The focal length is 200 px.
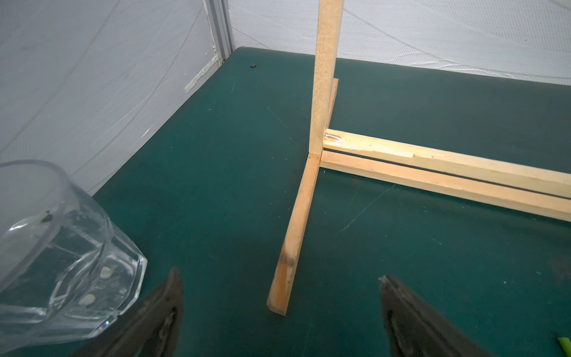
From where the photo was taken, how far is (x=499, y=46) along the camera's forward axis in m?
0.304

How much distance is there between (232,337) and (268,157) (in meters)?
0.152

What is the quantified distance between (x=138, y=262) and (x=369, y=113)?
0.961 ft

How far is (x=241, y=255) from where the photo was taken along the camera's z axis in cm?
16.3

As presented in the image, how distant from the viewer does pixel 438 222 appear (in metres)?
0.175

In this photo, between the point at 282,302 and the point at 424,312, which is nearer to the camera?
the point at 424,312

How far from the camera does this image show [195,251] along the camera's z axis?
16.7 centimetres

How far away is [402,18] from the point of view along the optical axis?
1.014 feet

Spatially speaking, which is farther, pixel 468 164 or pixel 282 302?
pixel 468 164

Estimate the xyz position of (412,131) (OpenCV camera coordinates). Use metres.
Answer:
(0.160, -0.049, 0.246)

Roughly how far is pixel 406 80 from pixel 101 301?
1.408ft

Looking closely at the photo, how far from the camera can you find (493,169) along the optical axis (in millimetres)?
160

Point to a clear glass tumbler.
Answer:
(62, 256)

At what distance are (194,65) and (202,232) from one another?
0.314 meters

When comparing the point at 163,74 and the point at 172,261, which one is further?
the point at 163,74

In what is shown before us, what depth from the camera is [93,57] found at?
0.231 meters

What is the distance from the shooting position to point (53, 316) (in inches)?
4.27

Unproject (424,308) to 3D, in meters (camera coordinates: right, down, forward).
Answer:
(0.051, 0.045, 0.072)
